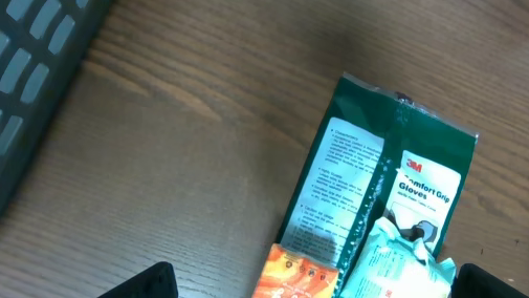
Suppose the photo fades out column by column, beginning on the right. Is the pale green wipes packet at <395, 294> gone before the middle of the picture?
yes
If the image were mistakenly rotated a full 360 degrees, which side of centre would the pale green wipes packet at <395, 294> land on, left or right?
right
